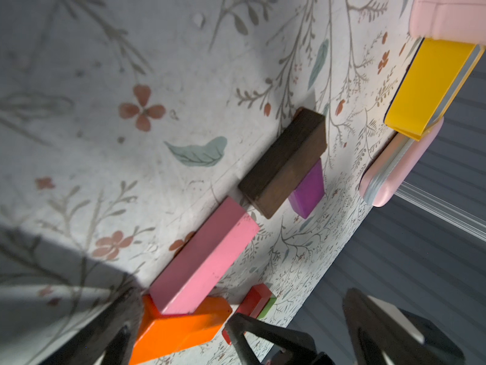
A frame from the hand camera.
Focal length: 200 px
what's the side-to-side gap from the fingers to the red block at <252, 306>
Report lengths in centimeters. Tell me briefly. Maybe 0.8 cm to the right.
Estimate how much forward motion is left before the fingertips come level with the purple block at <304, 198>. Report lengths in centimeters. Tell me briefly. Still 7.1 cm.
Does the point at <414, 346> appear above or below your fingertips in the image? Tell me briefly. In the image, the point at <414, 346> is below the fingertips.
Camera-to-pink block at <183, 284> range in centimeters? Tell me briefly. Looks like 9.9 cm.
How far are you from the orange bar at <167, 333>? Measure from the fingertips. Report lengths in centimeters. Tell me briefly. Around 4.9 cm, I'd say.
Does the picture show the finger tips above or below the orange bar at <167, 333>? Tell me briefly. The finger tips appear above the orange bar at <167, 333> in the picture.
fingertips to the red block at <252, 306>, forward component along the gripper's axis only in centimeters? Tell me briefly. About 7.4 cm, forward only.
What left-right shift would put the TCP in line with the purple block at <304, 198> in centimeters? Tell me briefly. Roughly 4.6 cm to the right.
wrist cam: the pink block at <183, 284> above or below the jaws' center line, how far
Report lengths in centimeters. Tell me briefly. Move 0.3 cm up.
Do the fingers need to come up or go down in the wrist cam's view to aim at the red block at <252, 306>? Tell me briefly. The gripper should go down.
